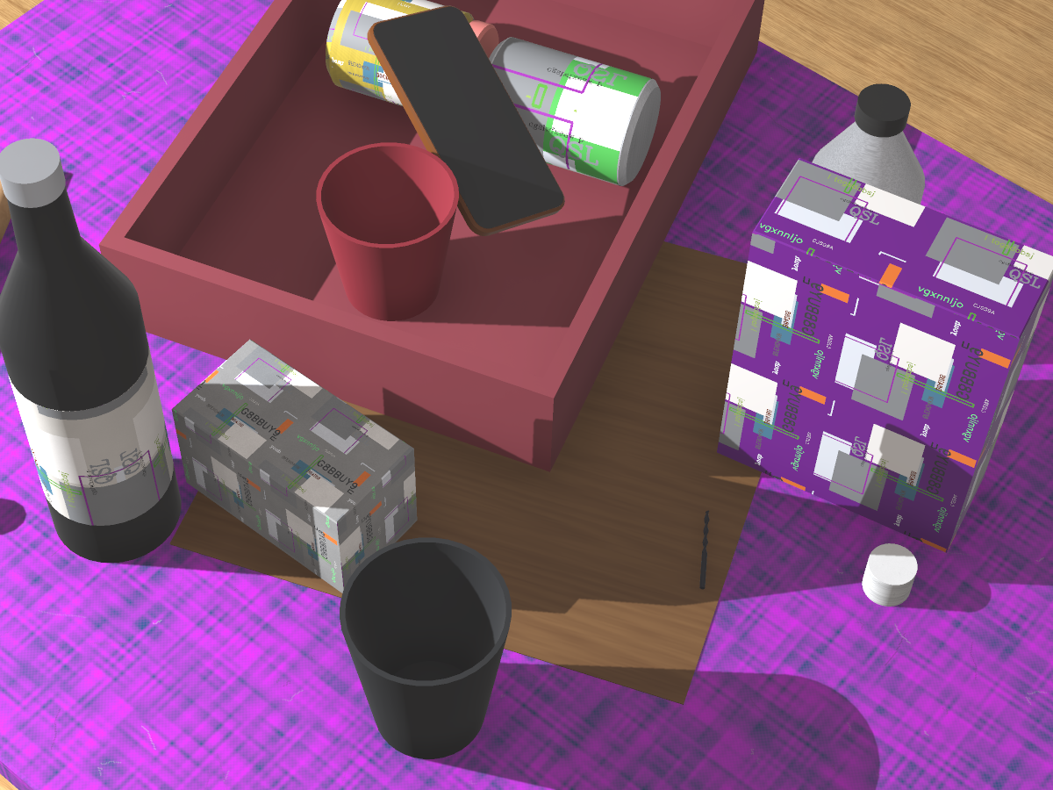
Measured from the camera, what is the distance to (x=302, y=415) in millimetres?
1165

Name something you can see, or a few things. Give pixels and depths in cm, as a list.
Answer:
- cup [424,637]: 113.7 cm
- can [580,109]: 132.7 cm

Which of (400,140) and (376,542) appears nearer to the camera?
(376,542)

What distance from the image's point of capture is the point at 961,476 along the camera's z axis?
3.764 ft

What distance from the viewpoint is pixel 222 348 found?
1.276 m

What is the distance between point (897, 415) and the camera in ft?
3.728

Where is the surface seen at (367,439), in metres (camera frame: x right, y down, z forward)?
(-0.091, 0.025, 1.156)

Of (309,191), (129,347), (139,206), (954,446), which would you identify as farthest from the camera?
(309,191)

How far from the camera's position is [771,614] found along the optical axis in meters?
1.180

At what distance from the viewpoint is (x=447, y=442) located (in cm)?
124.9

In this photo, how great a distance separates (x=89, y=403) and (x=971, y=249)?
47.4 centimetres

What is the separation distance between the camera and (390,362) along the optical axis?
3.984ft

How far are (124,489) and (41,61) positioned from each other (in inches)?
17.19

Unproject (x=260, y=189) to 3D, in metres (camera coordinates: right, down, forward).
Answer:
(-0.180, -0.139, 1.369)

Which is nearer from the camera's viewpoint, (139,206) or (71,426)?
(71,426)

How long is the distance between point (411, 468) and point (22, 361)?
0.235 meters

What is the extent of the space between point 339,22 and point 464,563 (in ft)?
1.498

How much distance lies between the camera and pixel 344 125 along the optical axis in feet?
4.612
